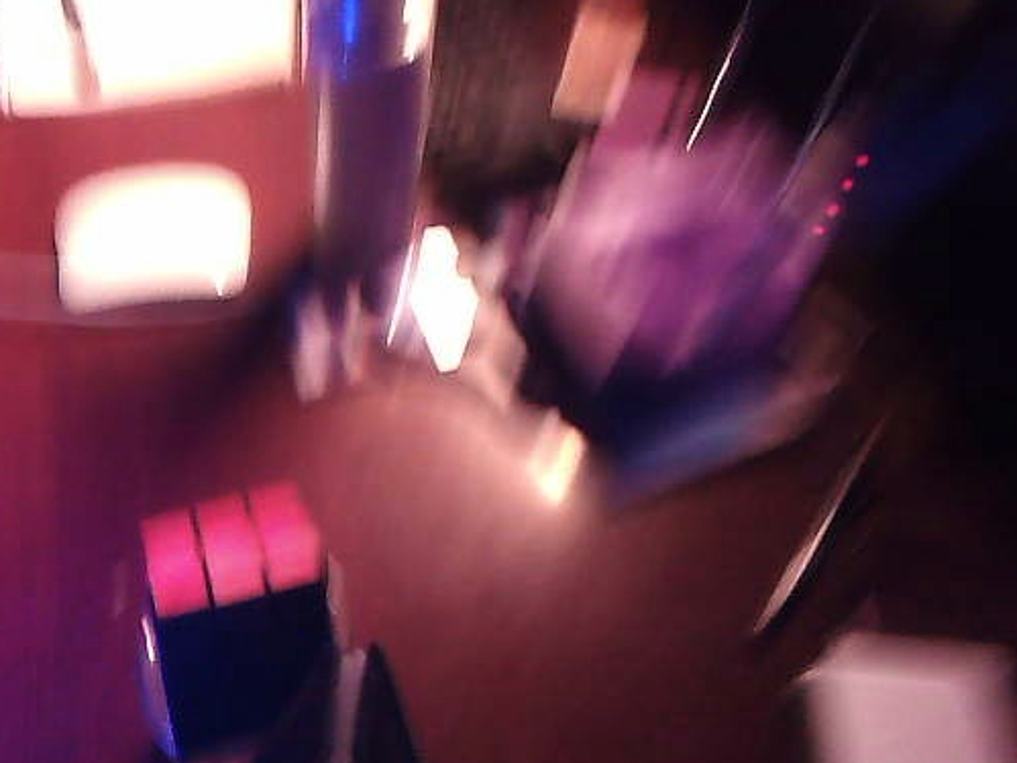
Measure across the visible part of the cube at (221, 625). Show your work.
Physical span ≈ 6.3 cm
Opposite edges: (141, 635), (329, 612)
Apparent span = √((329 - 141)² + (635 - 612)²) = 189 px
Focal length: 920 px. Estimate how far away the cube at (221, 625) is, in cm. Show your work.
Distance = focal length × physical span / apparent span = 920 × 6.3 / 189 = 30.7 cm
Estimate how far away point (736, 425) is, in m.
0.547
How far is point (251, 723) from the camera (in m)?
0.321
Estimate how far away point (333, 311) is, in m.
0.586
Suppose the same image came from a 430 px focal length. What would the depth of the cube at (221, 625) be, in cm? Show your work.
Distance = focal length × physical span / apparent span = 430 × 6.3 / 189 = 14.3 cm
